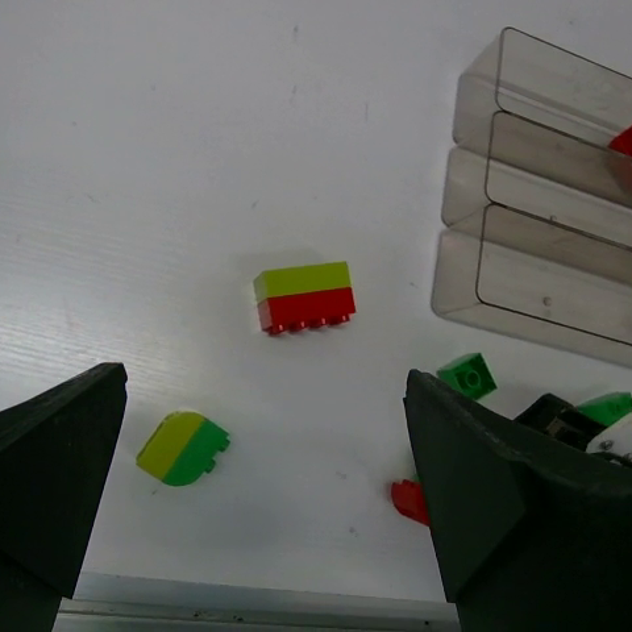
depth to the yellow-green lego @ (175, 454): 323 millimetres
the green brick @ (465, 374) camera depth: 396 millimetres
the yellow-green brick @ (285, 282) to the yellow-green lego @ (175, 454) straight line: 134 millimetres
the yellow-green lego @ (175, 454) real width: 43 millimetres
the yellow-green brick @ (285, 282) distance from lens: 358 millimetres
